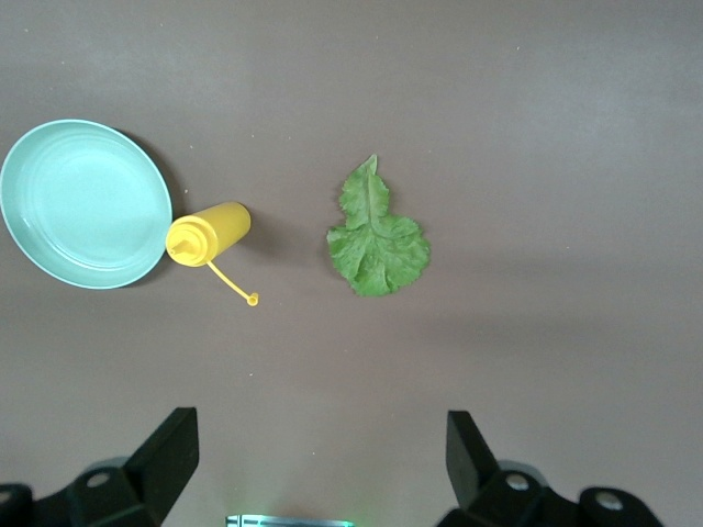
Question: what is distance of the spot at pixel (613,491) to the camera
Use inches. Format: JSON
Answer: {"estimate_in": 3.9}

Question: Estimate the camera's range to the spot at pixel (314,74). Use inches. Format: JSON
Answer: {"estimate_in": 18.9}

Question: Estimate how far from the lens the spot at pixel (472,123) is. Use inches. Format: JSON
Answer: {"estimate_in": 19.4}

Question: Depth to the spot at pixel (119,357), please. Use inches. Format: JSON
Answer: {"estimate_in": 22.6}

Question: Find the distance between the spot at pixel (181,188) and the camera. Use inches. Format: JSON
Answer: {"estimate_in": 20.2}

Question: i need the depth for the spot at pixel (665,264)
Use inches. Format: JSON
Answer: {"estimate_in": 21.2}

